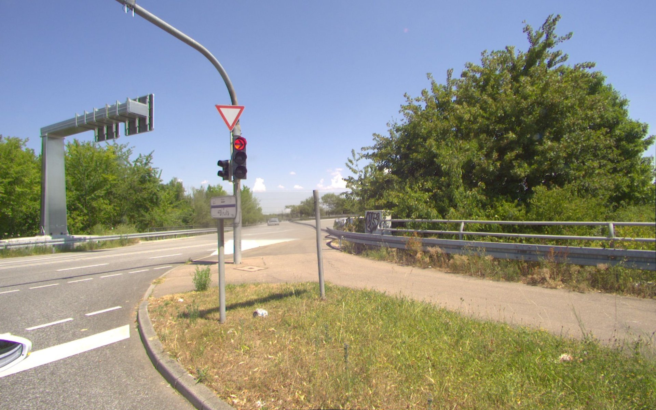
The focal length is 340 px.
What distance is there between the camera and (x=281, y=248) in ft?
45.0

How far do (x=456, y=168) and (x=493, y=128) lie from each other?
234 centimetres

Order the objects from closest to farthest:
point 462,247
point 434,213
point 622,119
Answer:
1. point 462,247
2. point 434,213
3. point 622,119

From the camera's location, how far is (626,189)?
9834 mm

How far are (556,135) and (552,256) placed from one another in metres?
4.94

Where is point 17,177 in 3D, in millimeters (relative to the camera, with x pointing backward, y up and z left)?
(-21588, 2107, 20031)

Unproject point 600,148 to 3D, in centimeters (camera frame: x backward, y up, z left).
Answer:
(-946, 171, -767)

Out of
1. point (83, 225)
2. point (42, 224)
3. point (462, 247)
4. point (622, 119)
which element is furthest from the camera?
point (83, 225)

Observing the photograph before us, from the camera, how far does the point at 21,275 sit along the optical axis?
9259 mm

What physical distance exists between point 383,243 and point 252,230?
220 inches

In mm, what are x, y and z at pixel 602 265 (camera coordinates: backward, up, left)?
(-5690, -889, -4648)

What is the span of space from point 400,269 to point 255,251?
696 centimetres

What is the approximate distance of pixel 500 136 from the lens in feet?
33.6

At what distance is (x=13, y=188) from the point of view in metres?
22.1

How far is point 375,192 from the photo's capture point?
11.8 meters

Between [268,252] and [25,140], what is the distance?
2306 centimetres

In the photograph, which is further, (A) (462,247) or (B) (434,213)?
(B) (434,213)

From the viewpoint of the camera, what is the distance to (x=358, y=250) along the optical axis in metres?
11.1

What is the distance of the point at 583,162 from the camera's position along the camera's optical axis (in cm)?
1040

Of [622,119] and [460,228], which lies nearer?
[460,228]

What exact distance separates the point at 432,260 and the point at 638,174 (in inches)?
311

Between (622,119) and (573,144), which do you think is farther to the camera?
(622,119)

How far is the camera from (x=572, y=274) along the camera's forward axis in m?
6.05
